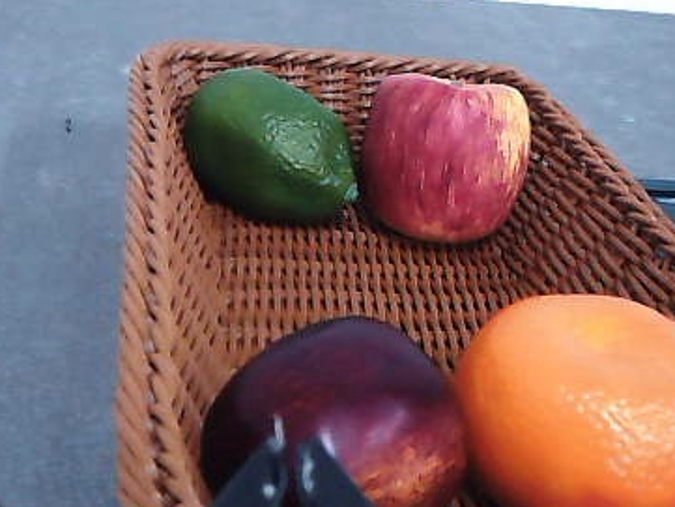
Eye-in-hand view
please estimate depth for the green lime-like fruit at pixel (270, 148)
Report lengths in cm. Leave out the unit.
34.5
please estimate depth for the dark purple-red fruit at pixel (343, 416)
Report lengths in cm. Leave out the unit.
20.0
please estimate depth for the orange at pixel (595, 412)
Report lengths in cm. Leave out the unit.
21.8
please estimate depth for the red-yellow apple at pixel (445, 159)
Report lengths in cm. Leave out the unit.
33.8
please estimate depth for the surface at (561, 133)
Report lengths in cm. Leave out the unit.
37.6
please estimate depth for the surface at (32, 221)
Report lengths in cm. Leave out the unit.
36.7
